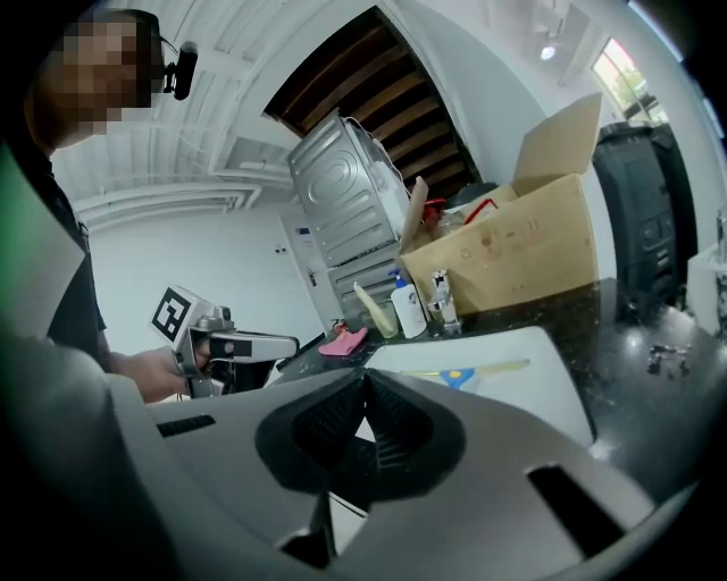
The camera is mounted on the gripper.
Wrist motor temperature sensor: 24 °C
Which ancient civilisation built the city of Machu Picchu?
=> The Inca civilisation
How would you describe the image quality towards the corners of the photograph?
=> Dark, with heavy fisheye vignetting
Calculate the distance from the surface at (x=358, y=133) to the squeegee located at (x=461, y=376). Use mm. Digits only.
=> 1183
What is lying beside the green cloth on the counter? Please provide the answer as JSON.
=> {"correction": "The cloth on the counter is pink, not green.", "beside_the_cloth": "a pale yellow-green bottle"}
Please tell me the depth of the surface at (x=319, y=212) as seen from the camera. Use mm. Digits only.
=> 920
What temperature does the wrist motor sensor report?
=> The wrist motor sensor reports a temperature of 24 °C.
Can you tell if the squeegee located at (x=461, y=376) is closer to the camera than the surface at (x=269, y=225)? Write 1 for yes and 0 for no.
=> 1
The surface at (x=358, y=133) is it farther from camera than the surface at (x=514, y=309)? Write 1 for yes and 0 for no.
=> 1
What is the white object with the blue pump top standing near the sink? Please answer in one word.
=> Bottle
